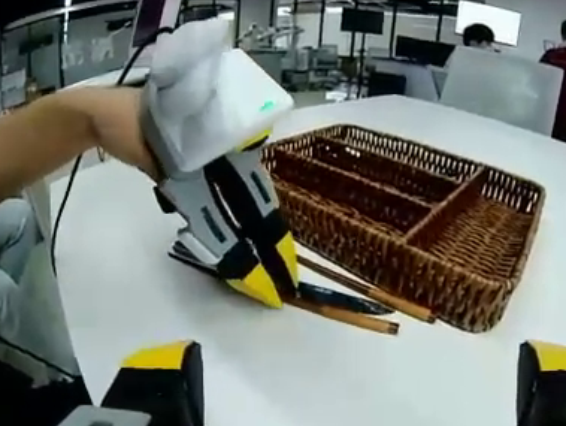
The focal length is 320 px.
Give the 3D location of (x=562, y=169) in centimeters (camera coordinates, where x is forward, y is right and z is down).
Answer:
(55.4, 68.0, -11.4)

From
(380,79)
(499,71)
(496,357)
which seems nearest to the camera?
(496,357)

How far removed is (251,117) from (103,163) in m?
0.567

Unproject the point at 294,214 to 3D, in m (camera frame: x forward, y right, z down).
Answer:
(0.315, 0.012, 0.001)

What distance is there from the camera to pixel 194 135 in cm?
15.6

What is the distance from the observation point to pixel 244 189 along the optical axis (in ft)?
0.746

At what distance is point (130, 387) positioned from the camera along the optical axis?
7.9cm

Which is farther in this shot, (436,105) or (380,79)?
(380,79)

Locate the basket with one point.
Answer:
[411,215]

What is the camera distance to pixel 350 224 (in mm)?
264

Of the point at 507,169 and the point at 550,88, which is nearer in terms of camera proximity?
the point at 507,169

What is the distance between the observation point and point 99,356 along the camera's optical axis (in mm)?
199

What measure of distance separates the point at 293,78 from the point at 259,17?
2.151 meters

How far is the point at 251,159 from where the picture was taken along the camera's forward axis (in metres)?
0.230

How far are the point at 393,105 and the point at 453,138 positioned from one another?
0.355 metres

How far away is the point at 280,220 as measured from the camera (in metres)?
0.245

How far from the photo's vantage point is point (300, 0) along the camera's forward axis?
528.6cm

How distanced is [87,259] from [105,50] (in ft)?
19.336
